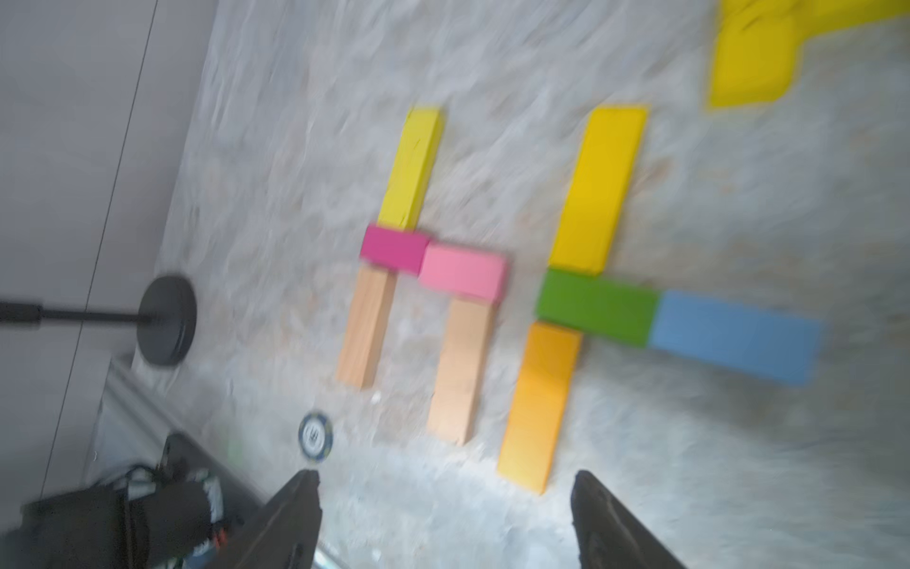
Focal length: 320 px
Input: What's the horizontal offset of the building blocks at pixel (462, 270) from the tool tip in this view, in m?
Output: Just about 0.013 metres right.
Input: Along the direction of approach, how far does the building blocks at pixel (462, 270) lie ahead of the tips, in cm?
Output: 14.7 centimetres forward.
